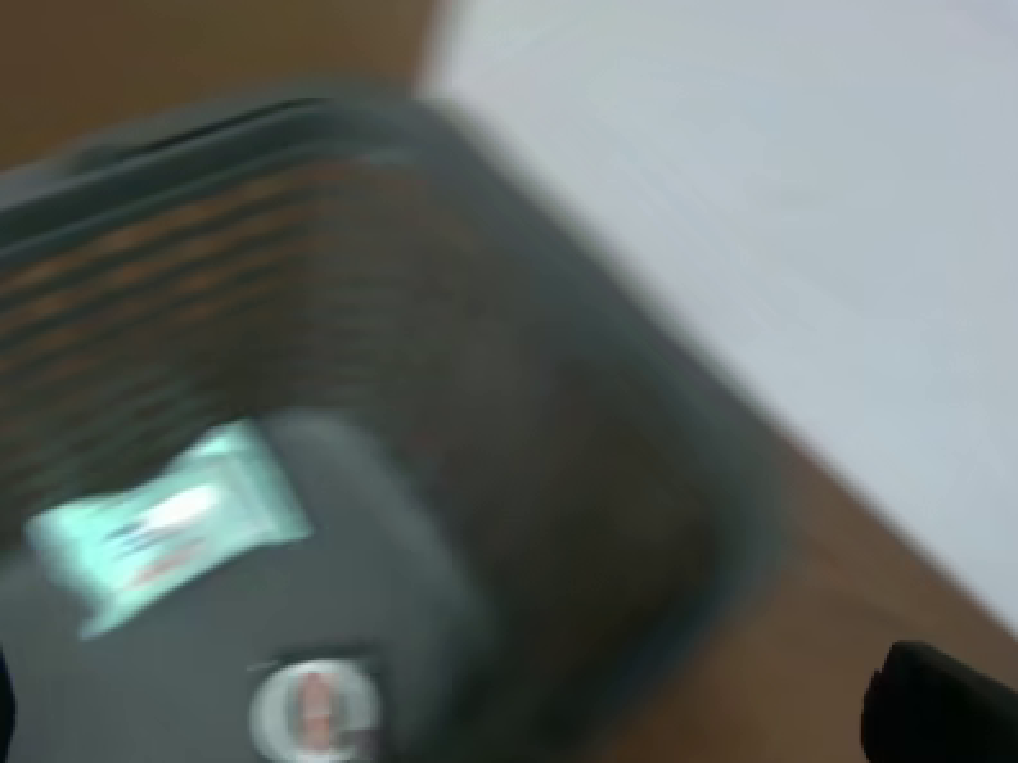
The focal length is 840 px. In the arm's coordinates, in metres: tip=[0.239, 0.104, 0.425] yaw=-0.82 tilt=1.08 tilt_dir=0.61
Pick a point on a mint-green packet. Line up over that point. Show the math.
Mint-green packet: pixel (129, 545)
Going straight down, the gripper lands: below the picture
Offset right in the picture ≈ -0.092 m
Offset up in the picture ≈ 0.172 m
Picture right, in the arm's axes = (cos(yaw), sin(yaw)) = (cos(-0.82), sin(-0.82)) = (0.682, -0.731)
Picture up, in the arm's axes = (-sin(yaw), cos(yaw)) = (0.731, 0.682)
Move = offset right × picture right + offset up × picture up = -0.092 × (0.682, -0.731) + 0.172 × (0.731, 0.682) = (0.063, 0.185) m
Goal = tip + move = (0.239, 0.104) + (0.063, 0.185) = (0.302, 0.289) m
Length of the move = √(0.063² + 0.185²) = 0.195 m
Lined up already (within 0.02 m)? 0.195 ≥ 0.02, so no
